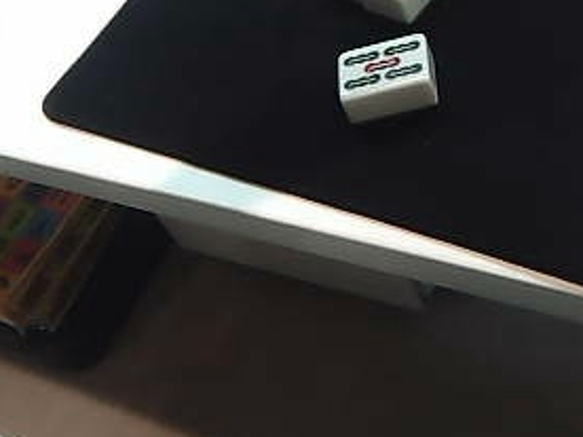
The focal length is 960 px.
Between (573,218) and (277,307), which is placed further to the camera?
(277,307)

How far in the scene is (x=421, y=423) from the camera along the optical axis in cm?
119.3

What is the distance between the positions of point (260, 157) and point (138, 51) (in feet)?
0.436

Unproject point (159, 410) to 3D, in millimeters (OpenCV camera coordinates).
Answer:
(-179, 260, 1337)

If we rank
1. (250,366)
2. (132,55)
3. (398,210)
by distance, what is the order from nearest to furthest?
(398,210) < (132,55) < (250,366)

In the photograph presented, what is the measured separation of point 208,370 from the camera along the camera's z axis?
1.345 metres

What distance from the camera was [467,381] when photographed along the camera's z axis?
1.202 metres

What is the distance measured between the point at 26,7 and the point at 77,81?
0.339 ft

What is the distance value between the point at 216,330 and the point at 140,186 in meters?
0.895

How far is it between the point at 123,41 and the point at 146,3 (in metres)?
0.032

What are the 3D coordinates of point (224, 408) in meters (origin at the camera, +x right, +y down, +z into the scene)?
(-0.088, 0.251, 1.303)

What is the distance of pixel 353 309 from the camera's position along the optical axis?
1.317m

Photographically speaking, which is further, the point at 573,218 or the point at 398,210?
the point at 398,210

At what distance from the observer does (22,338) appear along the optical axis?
1412 mm

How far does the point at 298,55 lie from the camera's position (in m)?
0.509

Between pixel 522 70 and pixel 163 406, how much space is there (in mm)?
991

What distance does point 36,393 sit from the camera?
4.689ft

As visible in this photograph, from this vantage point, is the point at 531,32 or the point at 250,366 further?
the point at 250,366

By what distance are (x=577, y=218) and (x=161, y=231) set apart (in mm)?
1125

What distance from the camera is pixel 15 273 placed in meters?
1.295

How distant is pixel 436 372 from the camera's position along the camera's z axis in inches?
48.14

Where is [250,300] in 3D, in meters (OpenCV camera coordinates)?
(-0.059, 0.117, 1.388)

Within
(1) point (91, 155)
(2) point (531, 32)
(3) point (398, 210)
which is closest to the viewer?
(3) point (398, 210)
